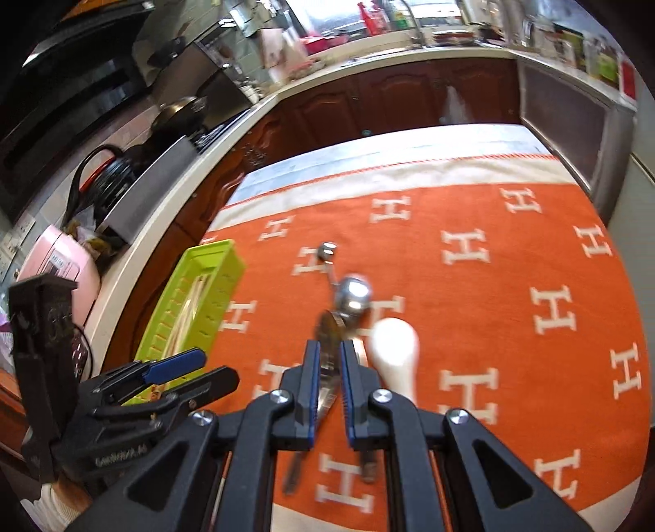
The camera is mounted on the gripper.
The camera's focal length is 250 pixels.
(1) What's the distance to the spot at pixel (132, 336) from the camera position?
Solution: 378 mm.
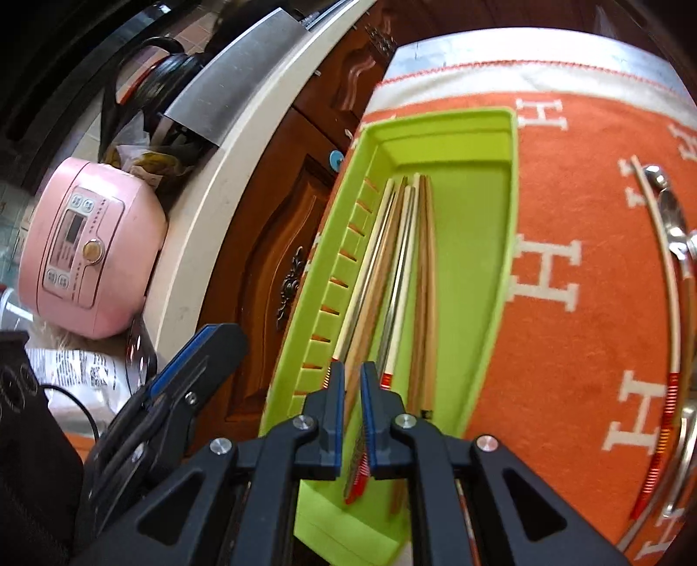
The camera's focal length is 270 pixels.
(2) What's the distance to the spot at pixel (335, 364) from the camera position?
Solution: 117 mm.
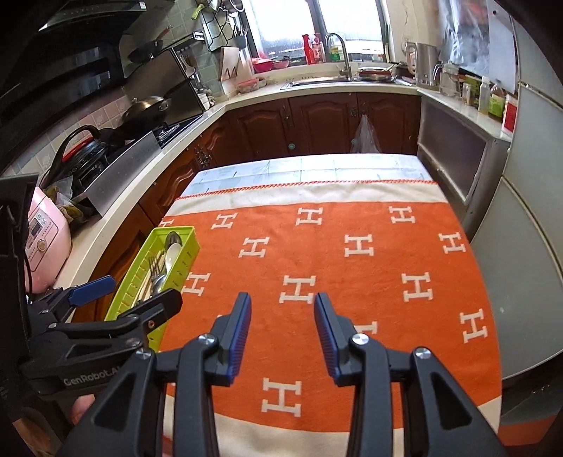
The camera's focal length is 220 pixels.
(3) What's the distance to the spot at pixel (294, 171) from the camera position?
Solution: 513 mm.
